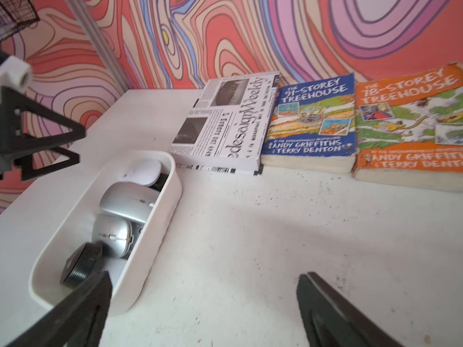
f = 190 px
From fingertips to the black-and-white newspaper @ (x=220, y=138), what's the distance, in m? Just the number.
0.291
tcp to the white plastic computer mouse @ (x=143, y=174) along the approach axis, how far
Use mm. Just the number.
257
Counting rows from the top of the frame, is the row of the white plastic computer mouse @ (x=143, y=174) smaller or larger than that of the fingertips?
smaller
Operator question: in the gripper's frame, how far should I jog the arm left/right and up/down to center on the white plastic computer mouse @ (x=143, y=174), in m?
left: 0.122, down: 0.074
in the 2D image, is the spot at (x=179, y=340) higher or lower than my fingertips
lower
